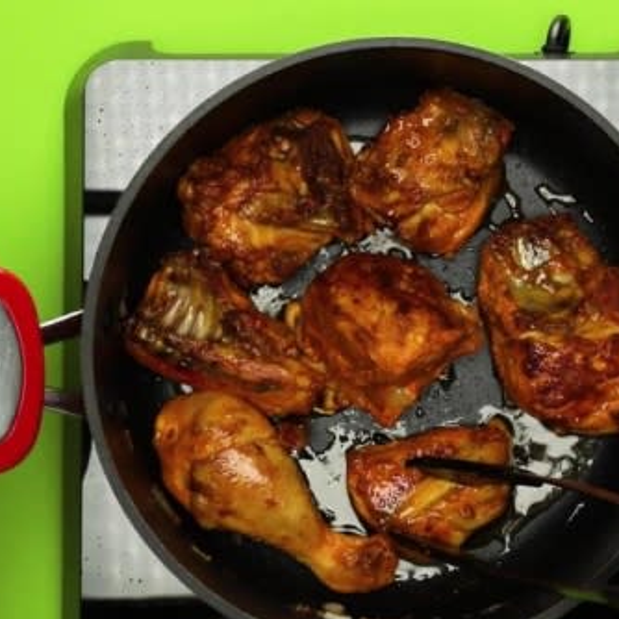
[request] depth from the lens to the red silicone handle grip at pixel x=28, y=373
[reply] Close to 0.940 metres.
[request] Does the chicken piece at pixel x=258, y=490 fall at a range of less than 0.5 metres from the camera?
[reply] no
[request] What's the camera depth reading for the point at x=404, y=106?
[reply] It's roughly 1.066 metres from the lens.
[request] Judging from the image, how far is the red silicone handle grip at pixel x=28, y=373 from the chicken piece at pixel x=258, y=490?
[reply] Best guess: 0.132 metres.
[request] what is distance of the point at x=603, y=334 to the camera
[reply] 1.030 metres.
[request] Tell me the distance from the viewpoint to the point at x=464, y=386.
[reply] 1.062 metres, roughly.
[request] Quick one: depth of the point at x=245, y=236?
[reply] Looks like 1.026 metres.
